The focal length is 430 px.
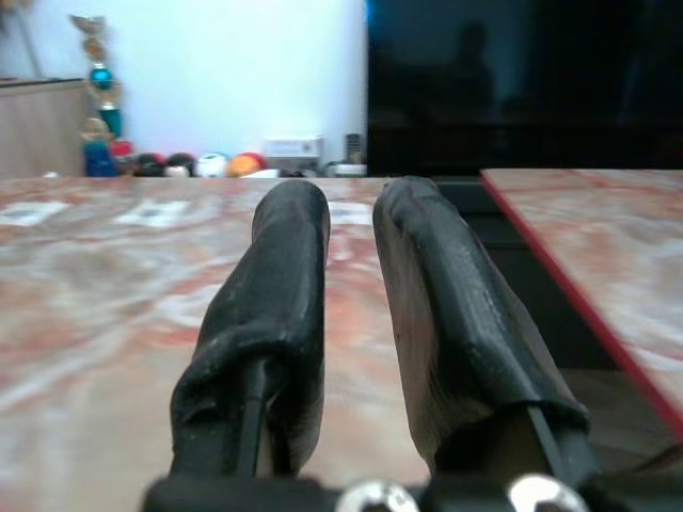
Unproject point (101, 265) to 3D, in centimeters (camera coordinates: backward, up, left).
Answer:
(-52.6, -1.3, 28.9)

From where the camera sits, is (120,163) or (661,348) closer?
(661,348)

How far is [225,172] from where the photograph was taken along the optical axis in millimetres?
1322

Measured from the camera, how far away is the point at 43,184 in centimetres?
89.4

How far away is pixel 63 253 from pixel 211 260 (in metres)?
0.204

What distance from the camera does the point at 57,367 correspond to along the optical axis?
35.3 cm

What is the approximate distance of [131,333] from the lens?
0.394 m

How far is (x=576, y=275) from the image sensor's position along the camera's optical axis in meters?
0.460

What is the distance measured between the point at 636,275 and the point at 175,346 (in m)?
0.472

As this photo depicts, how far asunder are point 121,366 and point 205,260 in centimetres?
19.7

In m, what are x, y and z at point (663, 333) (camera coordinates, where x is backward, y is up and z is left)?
(-0.365, -0.067, -0.277)

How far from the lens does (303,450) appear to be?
3.18 inches

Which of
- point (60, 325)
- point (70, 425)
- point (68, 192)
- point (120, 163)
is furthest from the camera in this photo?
point (120, 163)

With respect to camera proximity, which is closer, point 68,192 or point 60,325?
point 60,325

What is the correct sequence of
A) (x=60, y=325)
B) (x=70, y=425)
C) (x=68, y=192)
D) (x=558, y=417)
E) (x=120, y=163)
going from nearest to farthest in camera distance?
(x=558, y=417) < (x=70, y=425) < (x=60, y=325) < (x=68, y=192) < (x=120, y=163)

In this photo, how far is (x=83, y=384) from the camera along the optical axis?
1.094 feet

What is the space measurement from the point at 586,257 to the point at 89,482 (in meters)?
0.517

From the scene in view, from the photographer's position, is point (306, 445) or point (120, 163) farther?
point (120, 163)

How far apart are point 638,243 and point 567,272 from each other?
145mm

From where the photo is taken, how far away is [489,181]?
836 millimetres

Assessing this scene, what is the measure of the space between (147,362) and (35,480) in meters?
0.110

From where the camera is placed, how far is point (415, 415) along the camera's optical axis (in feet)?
0.259

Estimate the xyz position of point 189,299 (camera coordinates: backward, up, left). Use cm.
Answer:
(-44.7, -4.7, 15.5)
